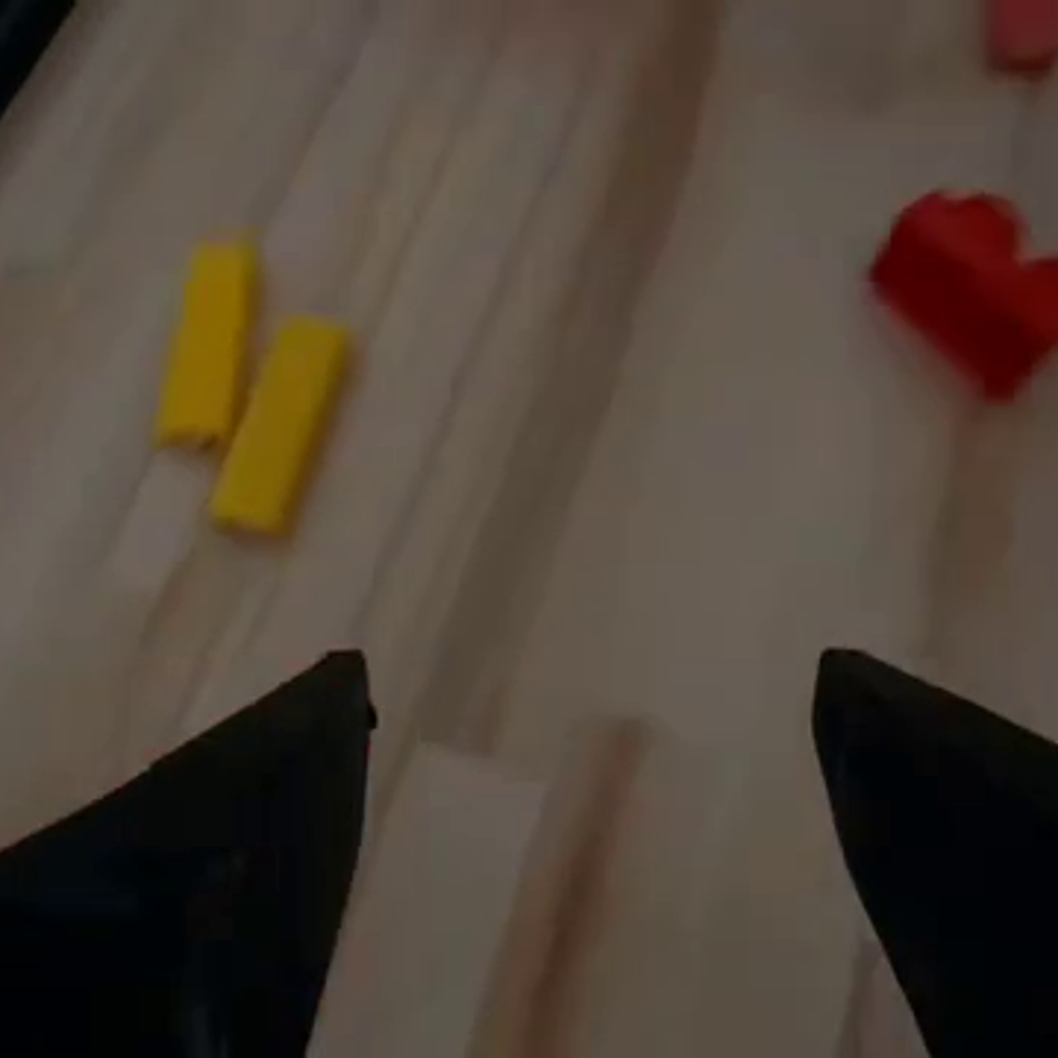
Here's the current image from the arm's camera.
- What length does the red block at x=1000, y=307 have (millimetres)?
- 63 millimetres.
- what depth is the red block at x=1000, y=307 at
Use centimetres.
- 28.9 centimetres.
